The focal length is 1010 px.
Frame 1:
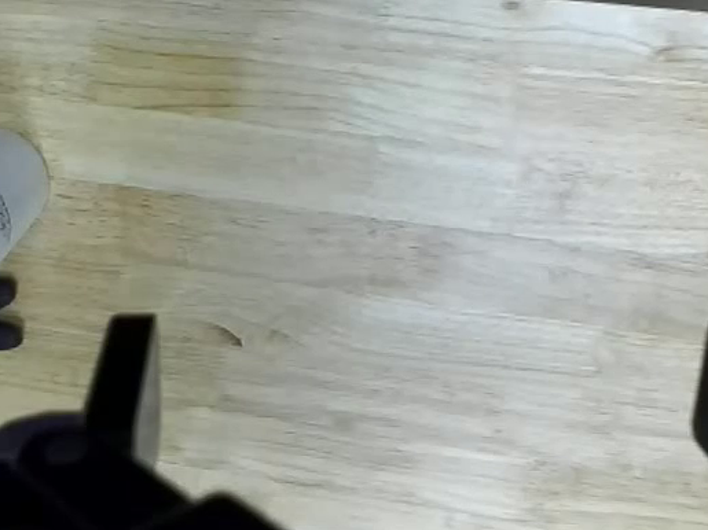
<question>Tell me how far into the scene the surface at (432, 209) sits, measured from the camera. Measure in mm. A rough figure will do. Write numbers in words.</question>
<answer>Six hundred five millimetres.</answer>
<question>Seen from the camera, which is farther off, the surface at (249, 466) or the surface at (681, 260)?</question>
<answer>The surface at (249, 466).</answer>
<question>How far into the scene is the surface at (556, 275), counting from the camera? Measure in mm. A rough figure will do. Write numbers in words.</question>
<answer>Six hundred fifteen millimetres.</answer>
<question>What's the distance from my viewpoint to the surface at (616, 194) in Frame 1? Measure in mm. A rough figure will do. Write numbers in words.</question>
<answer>Five hundred ninety millimetres.</answer>
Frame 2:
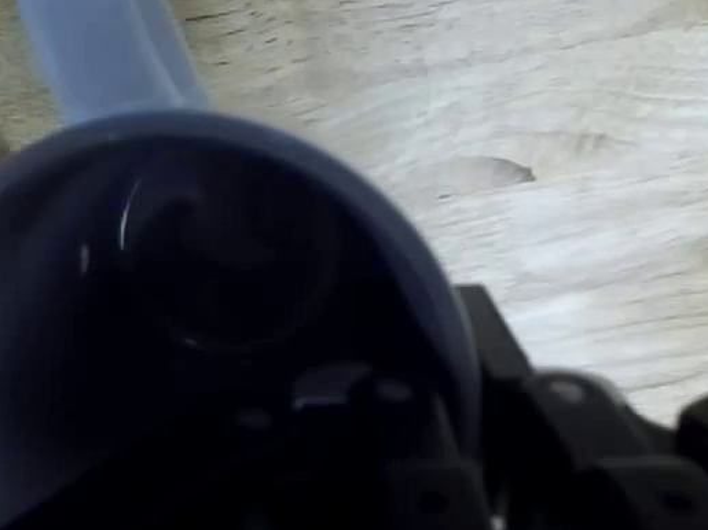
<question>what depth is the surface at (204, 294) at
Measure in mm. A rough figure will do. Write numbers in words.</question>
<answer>Two hundred fifty-two millimetres.</answer>
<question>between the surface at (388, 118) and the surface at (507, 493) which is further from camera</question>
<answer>The surface at (388, 118).</answer>
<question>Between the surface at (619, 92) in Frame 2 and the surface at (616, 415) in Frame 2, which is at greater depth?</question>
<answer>The surface at (619, 92) in Frame 2.</answer>
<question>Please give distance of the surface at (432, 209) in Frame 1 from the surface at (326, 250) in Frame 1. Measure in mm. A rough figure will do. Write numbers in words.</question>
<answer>Seventy millimetres.</answer>
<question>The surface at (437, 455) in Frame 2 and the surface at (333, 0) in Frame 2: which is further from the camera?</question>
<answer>The surface at (333, 0) in Frame 2.</answer>
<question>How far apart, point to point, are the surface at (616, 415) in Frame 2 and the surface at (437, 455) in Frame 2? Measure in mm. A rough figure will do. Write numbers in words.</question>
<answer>Twenty-seven millimetres.</answer>
